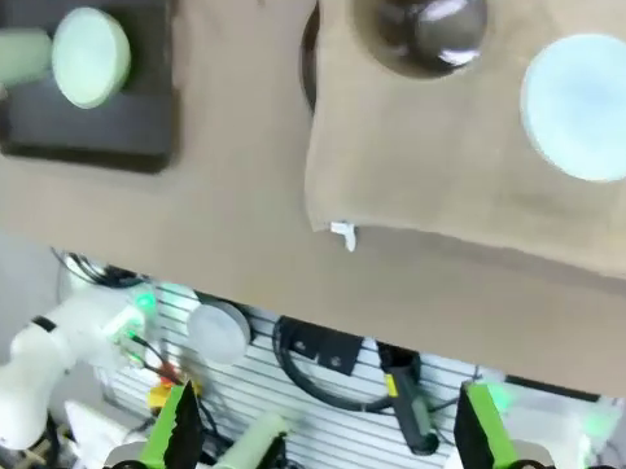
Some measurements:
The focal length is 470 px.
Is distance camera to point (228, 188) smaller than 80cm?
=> Yep
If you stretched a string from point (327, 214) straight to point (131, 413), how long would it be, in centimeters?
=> Somewhere around 85.3cm.
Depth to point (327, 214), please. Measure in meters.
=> Estimated at 0.469m.
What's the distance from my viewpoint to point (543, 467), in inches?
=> It's roughly 3.6in from the lens.
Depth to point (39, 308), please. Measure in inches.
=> Depth: 96.5in.
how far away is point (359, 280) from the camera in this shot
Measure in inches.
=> 19.9in.
